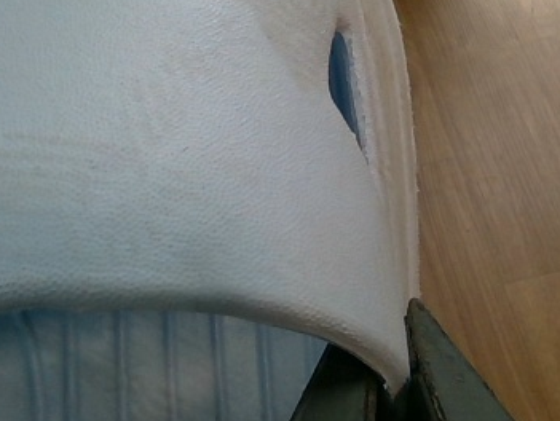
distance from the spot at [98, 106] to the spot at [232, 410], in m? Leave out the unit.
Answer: 0.068
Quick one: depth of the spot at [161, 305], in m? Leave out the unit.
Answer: 0.066
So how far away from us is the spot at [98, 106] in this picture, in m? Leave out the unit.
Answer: 0.072
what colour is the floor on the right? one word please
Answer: brown
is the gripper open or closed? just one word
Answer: closed
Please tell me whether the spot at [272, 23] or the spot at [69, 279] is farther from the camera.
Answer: spot at [272, 23]
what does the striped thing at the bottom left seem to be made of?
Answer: it looks like it's made of fabric.
